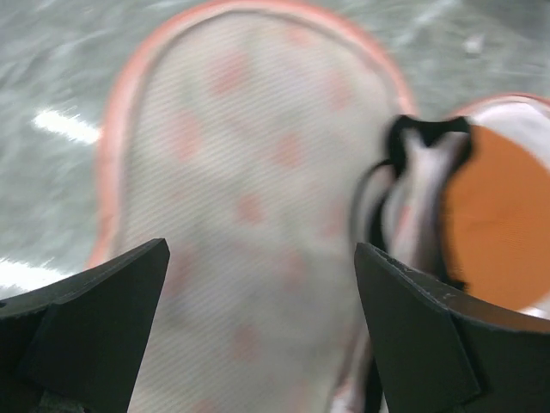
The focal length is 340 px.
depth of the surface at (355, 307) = 232 mm.
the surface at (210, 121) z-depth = 202 mm.
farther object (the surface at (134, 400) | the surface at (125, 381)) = The surface at (134, 400).
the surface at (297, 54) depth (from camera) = 219 mm.
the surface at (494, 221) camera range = 232 mm.
